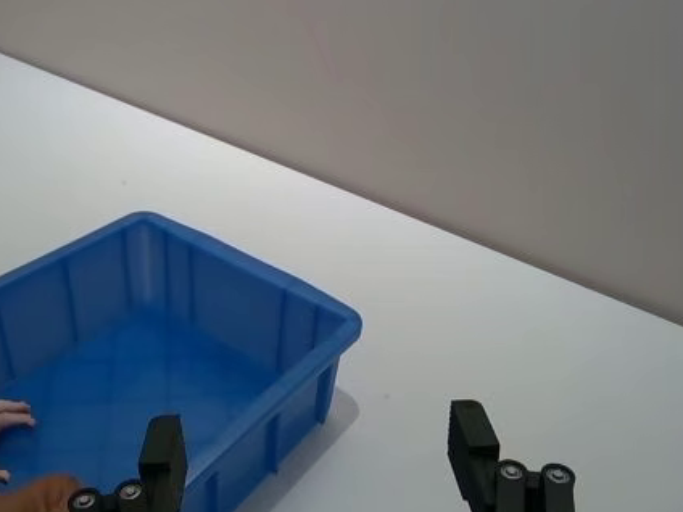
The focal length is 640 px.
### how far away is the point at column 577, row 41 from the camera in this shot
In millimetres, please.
478 mm

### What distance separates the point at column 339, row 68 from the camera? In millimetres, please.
590 mm

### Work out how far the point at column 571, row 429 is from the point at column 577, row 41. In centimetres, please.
27.8 cm

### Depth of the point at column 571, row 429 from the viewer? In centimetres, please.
40.4 cm

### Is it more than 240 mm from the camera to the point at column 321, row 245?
yes

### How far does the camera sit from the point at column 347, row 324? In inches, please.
13.9 in

